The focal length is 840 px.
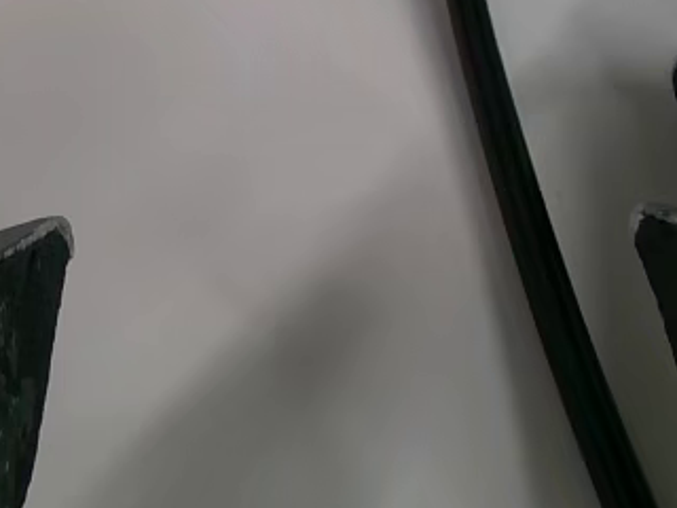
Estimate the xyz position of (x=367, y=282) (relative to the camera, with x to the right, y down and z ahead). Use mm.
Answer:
(4, 4, 134)

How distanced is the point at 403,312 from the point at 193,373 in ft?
0.11

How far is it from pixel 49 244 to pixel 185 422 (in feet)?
0.12

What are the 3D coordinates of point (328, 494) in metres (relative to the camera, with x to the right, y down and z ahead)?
(-0.001, 0.033, 0.120)

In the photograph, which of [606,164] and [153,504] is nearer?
[153,504]

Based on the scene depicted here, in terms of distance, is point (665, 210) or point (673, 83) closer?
point (665, 210)

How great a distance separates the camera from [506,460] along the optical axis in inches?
4.95

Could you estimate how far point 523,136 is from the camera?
14.9 centimetres

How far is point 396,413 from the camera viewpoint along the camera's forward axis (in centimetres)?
12.6

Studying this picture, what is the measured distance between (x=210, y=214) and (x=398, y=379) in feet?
0.13

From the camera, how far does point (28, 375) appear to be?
86 millimetres

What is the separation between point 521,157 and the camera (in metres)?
0.15

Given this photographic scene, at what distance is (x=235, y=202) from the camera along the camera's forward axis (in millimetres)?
137

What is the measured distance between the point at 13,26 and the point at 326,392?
8.7cm

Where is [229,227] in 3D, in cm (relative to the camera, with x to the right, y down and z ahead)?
(-1.8, -0.4, 13.5)

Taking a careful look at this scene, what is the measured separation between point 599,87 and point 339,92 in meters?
0.05

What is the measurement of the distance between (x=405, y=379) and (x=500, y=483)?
0.02 m

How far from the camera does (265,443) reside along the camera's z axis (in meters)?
0.12

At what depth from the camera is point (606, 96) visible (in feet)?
0.51

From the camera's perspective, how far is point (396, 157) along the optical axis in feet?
0.47

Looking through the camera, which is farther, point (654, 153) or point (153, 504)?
point (654, 153)
